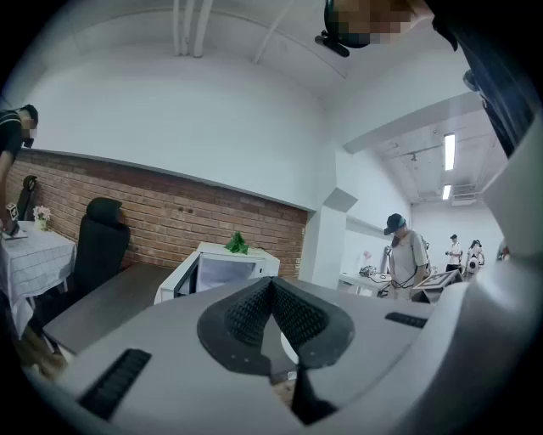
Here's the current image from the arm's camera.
Depth of the spot at (x=326, y=202) from the viewer (cm)? Roughly is fine. Just the number.
Answer:
117
Checking: how far is the microwave at pixel (x=221, y=270) from my camera right now (cm)? Roughly is fine. Just the number.
Answer:
77
Give the depth of the spot at (x=352, y=247) relative to the camera. [cm] Roughly is fine. Just the number.
Answer:
172
what depth is the spot at (x=277, y=177) at
[cm] Roughly is fine. Just the number.
Answer:
103
the spot at (x=277, y=110) or the spot at (x=190, y=109) nearer to camera
Answer:
spot at (x=190, y=109)
